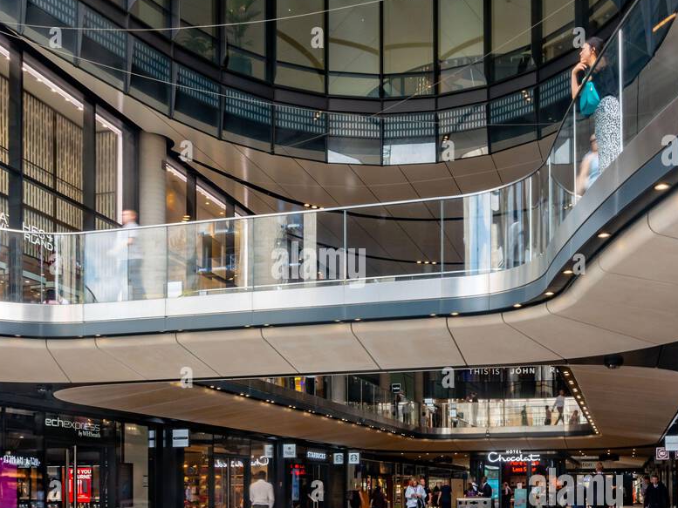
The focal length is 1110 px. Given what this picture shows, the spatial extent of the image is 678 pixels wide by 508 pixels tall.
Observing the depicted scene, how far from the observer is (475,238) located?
15.4m

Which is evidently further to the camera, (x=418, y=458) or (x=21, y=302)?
(x=418, y=458)

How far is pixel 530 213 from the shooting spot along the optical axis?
14.1 metres

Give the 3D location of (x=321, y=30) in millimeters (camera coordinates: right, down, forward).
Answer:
(-457, -5799, 28973)

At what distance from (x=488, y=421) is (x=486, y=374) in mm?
4550

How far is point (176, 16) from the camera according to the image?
24.9m

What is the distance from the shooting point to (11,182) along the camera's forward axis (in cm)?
2119

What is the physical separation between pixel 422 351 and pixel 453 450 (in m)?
32.7

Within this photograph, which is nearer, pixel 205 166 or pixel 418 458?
pixel 205 166

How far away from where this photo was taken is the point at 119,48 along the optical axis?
2285cm

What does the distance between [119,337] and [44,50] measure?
682cm

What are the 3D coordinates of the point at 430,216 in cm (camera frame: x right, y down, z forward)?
(131, -53, 1590)

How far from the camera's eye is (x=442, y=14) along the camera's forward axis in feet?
94.5

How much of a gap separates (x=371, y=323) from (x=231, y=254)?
2439mm

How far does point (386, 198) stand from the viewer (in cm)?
3093

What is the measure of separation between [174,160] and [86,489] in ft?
27.5

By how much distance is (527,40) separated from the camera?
26763 millimetres

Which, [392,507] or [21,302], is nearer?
[21,302]

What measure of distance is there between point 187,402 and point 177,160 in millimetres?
6685

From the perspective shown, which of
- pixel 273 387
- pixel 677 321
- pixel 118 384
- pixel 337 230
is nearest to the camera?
pixel 677 321

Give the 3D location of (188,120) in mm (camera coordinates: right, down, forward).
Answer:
(-3408, -3007, 25079)

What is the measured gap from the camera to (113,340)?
17439mm

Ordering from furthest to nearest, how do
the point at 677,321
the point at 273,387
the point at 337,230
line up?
the point at 273,387, the point at 337,230, the point at 677,321
